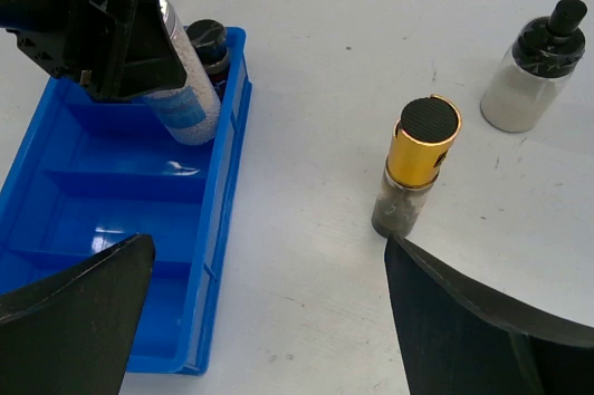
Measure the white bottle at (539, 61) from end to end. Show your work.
Physical span: about 14.2 cm
Endpoints: (498, 127), (579, 0)
Span in the image = sqrt((579 - 498)^2 + (127 - 0)^2) = 151 px
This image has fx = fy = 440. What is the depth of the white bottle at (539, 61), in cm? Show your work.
Distance = focal length * physical span / span in the image = 440 * 14.2 / 151 = 41.4 cm
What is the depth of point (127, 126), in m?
0.487
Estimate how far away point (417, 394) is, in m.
0.115
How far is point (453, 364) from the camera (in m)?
0.090
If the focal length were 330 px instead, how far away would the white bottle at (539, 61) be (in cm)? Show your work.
Distance = focal length * physical span / span in the image = 330 * 14.2 / 151 = 31.0 cm
